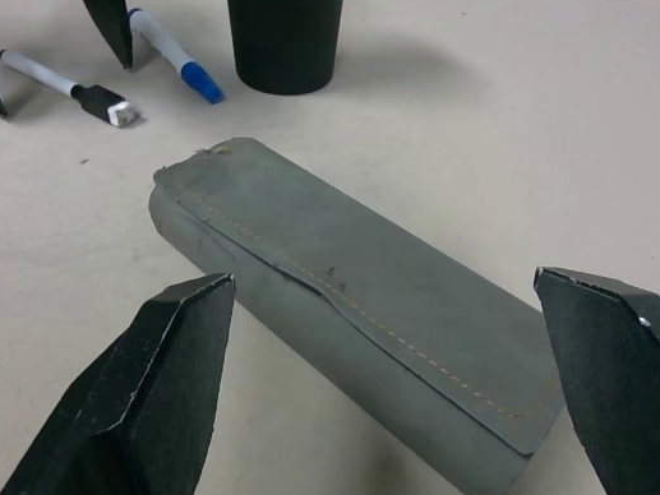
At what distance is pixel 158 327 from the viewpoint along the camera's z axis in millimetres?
71

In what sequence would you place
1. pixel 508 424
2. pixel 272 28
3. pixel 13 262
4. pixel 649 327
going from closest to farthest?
1. pixel 649 327
2. pixel 508 424
3. pixel 13 262
4. pixel 272 28

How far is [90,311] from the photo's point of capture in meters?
0.15

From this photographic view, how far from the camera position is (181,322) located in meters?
0.07

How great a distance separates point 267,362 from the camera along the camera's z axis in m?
0.14

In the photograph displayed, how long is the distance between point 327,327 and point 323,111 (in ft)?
0.45

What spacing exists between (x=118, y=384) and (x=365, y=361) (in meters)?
0.07

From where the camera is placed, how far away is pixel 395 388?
0.380 feet

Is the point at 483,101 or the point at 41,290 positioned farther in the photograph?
the point at 483,101

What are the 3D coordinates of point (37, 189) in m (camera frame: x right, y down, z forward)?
(-0.108, -0.022, 0.184)

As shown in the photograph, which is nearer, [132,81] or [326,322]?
[326,322]

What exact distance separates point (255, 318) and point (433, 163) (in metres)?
0.11

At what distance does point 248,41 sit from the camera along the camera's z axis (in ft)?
0.72

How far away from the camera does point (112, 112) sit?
0.21 meters

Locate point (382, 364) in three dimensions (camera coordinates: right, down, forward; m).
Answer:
(0.012, 0.027, 0.116)

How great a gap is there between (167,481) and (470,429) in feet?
0.19

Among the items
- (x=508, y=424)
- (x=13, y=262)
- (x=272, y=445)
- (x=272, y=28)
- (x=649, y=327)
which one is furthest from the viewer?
(x=272, y=28)

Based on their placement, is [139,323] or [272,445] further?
[272,445]

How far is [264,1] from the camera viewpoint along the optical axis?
20.2 cm

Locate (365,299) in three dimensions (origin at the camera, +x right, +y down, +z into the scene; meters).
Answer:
(0.009, 0.013, 0.125)

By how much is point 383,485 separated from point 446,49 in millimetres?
245

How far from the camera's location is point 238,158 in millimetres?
166

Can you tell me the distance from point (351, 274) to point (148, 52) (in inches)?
7.43
